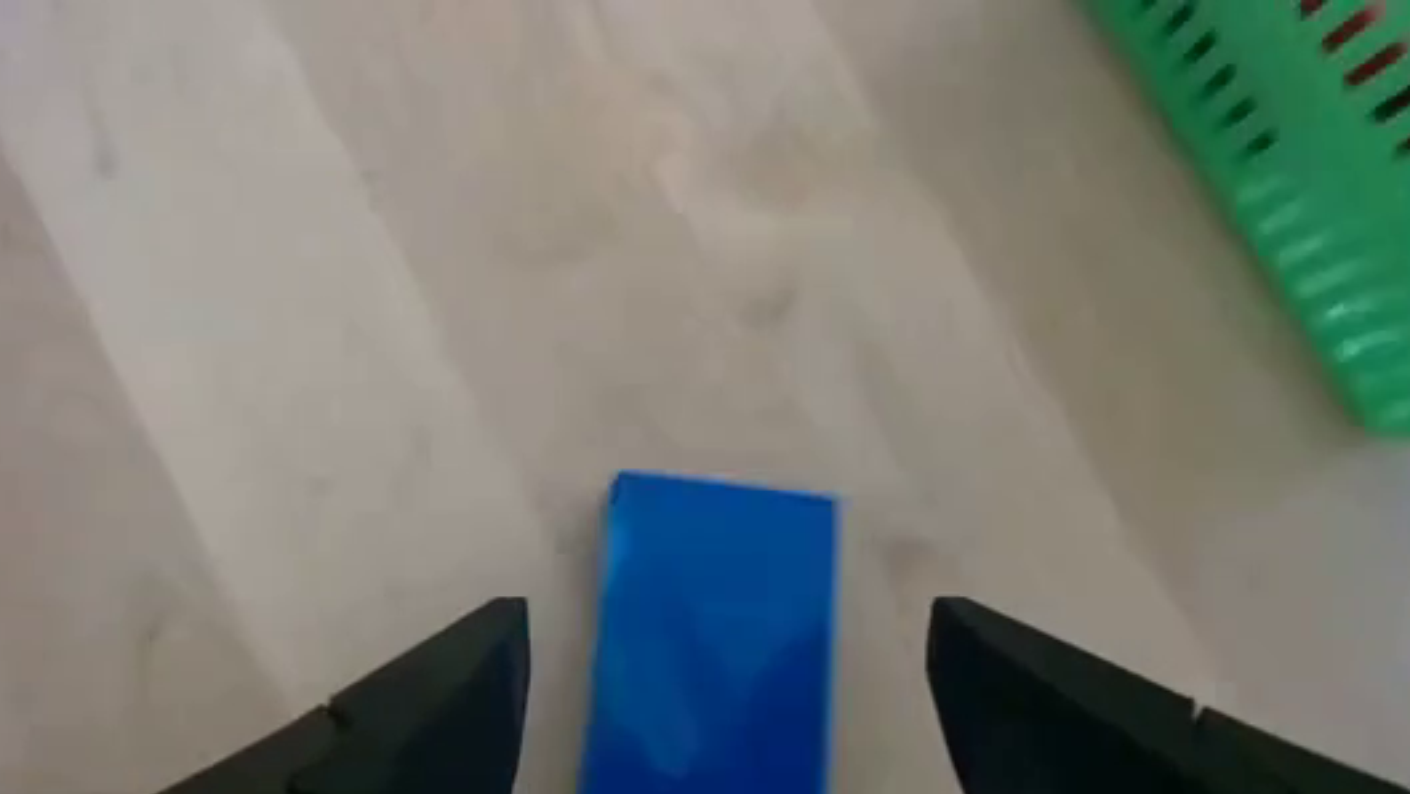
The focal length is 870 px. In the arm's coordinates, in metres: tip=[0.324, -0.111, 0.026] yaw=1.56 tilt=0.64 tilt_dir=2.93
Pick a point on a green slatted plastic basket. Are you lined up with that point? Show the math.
Green slatted plastic basket: at (1323, 94)
Spot straight below the gripper: (704, 638)
Offset right in the picture ≈ 0.106 m
Offset up in the picture ≈ 0.092 m
Picture right, in the arm's axes = (cos(yaw), sin(yaw)) = (cos(1.56), sin(1.56)) = (0.011, 1.000)
Picture up, in the arm's axes = (-sin(yaw), cos(yaw)) = (-1.000, 0.011)
Move = offset right × picture right + offset up × picture up = 0.106 × (0.011, 1.000) + 0.092 × (-1.000, 0.011) = (-0.091, 0.107) m
New position = tip + move = (0.324, -0.111) + (-0.091, 0.107) = (0.233, -0.004) m
Length of the move = √((-0.091)² + 0.107²) = 0.140 m
Lined up (within 0.02 m)? 0.140 ≥ 0.02, so no
